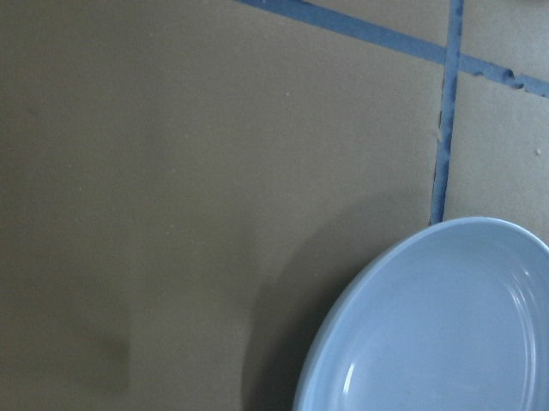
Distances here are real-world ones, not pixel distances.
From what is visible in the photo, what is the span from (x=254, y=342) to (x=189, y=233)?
0.059 m

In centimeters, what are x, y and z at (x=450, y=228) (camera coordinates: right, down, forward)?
(8.7, 1.0, 19.6)

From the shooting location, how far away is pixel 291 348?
0.189m

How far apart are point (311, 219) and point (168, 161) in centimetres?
7.2

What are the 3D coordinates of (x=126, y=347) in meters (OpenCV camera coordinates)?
(-0.060, 0.056, 0.160)

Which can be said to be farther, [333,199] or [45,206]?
[333,199]

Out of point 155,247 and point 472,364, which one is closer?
point 155,247

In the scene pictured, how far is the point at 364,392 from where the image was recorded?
0.645 ft

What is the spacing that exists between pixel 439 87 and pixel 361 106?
0.054 meters

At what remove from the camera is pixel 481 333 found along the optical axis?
232 mm

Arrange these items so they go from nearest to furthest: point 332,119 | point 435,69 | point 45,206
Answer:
point 45,206, point 332,119, point 435,69

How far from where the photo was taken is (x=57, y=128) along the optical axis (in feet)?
0.488

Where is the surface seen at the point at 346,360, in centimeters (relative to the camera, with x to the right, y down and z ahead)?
(3.5, 7.3, 19.1)

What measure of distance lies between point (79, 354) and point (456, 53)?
0.239m

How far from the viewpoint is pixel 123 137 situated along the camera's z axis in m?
0.157

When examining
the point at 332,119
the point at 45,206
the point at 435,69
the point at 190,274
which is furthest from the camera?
the point at 435,69

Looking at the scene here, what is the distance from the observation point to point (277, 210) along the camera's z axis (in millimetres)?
184

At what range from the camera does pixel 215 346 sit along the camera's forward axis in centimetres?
17.5

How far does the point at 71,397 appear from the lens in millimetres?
153

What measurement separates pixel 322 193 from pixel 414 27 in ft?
0.341

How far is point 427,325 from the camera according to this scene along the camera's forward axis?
21.4cm

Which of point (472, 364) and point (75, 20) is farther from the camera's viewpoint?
point (472, 364)

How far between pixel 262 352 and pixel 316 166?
90 millimetres
